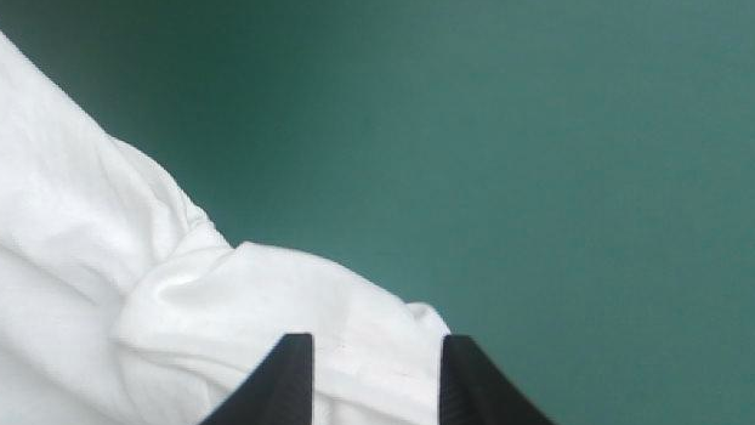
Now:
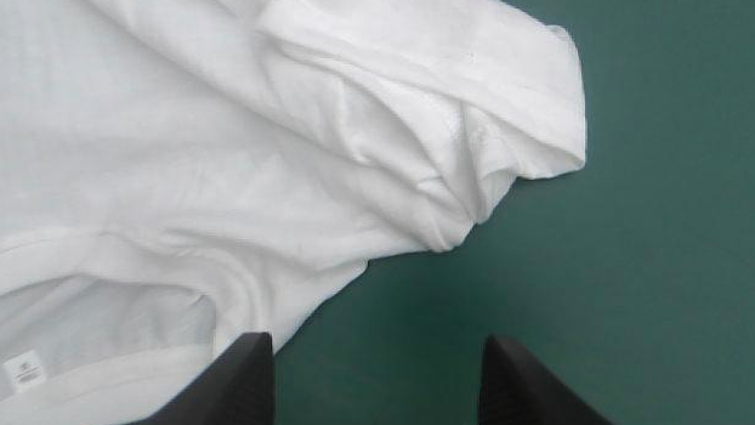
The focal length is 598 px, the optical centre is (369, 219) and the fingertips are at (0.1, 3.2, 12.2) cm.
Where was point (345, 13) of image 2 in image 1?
[209, 311]
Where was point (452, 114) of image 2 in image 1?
[324, 412]
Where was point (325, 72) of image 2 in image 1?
[186, 373]
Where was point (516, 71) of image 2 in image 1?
[390, 358]
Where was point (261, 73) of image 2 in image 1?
[115, 374]
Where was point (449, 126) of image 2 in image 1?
out of view
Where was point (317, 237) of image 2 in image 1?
out of view
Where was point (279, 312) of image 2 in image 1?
out of view
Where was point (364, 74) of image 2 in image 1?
[229, 373]
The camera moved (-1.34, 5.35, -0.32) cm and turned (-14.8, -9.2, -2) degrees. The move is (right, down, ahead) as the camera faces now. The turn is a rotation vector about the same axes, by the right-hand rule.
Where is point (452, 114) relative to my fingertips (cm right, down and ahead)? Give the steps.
Match in image 1: (324, 412)
Lens distortion: small
Corrected for the turn = (324, 412) rotated by (14.8, 9.2, 2) degrees = (417, 251)
Parallax in y = 251 - 114 = 137 px
Pixels from centre = 251 - 219 = 32 px
Depth = (focal length · move down - pixels from centre · move ahead) / parallax = (598 · 5.35 - 32 · (-0.32)) / 137 = (3199.3 - (-10.24)) / 137 = 3209.54 / 137 = 23.4 cm
Right of the camera = (x - centre x) · depth / focal length = (452 - 369) · 23.4 / 598 = 3.2 cm
Down from the camera = (y - centre y) · depth / focal length = (114 - 219) · 23.4 / 598 = -4.1 cm
Offset = (right, down, depth) - fingertips = (3.2, -4.1, 23.4) - (0.1, 3.2, 12.2) = (3.1, -7.3, 11.2) cm
Would closing now pinch that exact spot? no
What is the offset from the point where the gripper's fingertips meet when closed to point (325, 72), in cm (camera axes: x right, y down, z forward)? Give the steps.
Match in image 1: (186, 373)
Lens distortion: small
Corrected for the turn = (186, 373) rotated by (14.8, 9.2, 2) degrees = (289, 208)
Parallax in y = 208 - 72 = 136 px
Pixels from centre = 208 - 219 = -11 px
Depth = (focal length · move down - pixels from centre · move ahead) / parallax = (598 · 5.35 - (-11) · (-0.32)) / 136 = (3199.3 - 3.52) / 136 = 3195.78 / 136 = 23.5 cm
Right of the camera = (x - centre x) · depth / focal length = (325 - 369) · 23.5 / 598 = -1.7 cm
Down from the camera = (y - centre y) · depth / focal length = (72 - 219) · 23.5 / 598 = -5.8 cm
Offset = (right, down, depth) - fingertips = (-1.7, -5.8, 23.5) - (0.1, 3.2, 12.2) = (-1.8, -9.0, 11.3) cm
Would closing now pinch that exact spot? no
